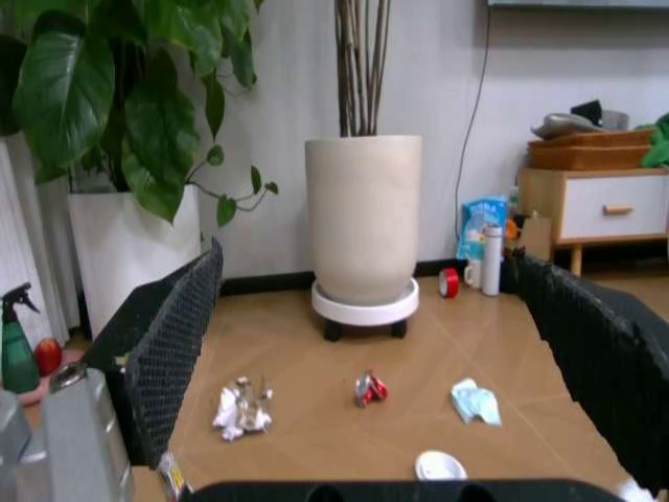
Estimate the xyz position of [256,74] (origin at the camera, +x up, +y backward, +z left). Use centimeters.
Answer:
(57.2, -143.2, 32.0)

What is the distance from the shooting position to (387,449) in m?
0.737

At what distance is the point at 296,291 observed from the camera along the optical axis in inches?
61.87

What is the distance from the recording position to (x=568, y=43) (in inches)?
62.46

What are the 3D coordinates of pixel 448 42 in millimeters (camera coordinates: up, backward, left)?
(717, -1513, -532)

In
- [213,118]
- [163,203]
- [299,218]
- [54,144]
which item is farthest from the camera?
[299,218]

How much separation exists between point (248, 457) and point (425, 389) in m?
0.479

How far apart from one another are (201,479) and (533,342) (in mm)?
1034

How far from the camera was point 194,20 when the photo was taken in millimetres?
856

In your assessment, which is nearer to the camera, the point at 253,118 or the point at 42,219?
the point at 42,219

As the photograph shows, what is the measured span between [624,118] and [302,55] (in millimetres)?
1379

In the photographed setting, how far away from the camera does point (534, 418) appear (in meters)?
0.800

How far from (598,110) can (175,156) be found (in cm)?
164.5

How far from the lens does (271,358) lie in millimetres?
1075

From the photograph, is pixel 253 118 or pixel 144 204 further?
pixel 253 118

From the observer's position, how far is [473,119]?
157.3 centimetres

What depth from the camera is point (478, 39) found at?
60.11 inches

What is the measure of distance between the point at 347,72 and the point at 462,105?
28.59 inches

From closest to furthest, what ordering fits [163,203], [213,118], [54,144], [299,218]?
1. [54,144]
2. [163,203]
3. [213,118]
4. [299,218]

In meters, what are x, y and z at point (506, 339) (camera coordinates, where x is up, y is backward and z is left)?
(-0.217, -1.123, -0.588)

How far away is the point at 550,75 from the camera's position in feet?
5.256

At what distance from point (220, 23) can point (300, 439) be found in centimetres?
86.5

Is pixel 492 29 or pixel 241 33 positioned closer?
pixel 241 33
